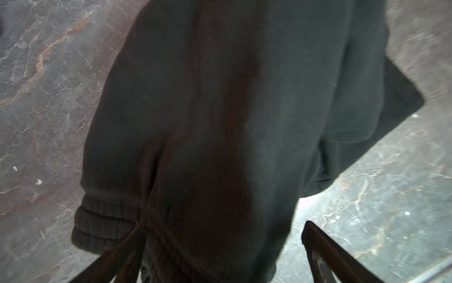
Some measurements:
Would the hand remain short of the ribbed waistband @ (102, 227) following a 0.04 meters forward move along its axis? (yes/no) No.
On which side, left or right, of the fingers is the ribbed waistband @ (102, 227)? Left.
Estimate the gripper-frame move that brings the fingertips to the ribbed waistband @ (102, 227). Left by 0.092 meters; down by 0.022 meters; forward by 0.020 meters.
